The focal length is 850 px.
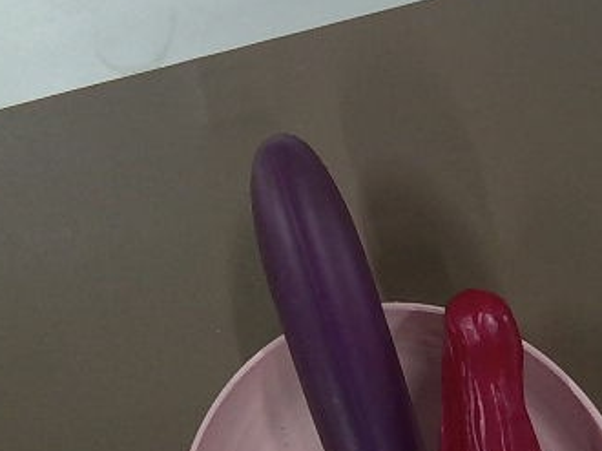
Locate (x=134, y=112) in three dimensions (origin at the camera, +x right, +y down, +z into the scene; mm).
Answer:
(-83, -57, 436)

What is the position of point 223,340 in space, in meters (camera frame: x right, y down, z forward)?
(-0.037, 0.055, 0.413)

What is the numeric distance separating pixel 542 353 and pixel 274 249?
0.128 meters

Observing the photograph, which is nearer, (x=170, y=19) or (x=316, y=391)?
(x=316, y=391)

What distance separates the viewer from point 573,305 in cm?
36.1

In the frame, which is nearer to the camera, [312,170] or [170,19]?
[312,170]

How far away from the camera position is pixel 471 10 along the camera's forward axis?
0.385m

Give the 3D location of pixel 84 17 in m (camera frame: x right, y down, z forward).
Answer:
(-0.139, -0.135, 0.565)

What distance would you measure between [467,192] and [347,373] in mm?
106

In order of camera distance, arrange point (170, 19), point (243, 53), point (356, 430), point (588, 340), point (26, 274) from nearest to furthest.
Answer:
point (356, 430) < point (588, 340) < point (243, 53) < point (26, 274) < point (170, 19)

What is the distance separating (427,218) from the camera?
0.384m

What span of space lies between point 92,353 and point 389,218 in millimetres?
165

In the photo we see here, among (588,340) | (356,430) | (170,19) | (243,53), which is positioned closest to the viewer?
(356,430)

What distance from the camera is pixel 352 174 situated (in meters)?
0.397

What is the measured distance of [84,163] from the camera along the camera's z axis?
44.3 centimetres

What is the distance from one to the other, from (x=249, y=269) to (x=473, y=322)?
0.424ft

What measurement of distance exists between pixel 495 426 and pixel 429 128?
5.64 inches

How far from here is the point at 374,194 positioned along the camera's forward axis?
0.393 meters

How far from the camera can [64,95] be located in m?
0.449

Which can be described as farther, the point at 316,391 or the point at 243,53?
the point at 243,53

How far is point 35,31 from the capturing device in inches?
22.67

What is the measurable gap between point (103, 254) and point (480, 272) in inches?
7.46

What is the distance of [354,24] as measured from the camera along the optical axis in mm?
402
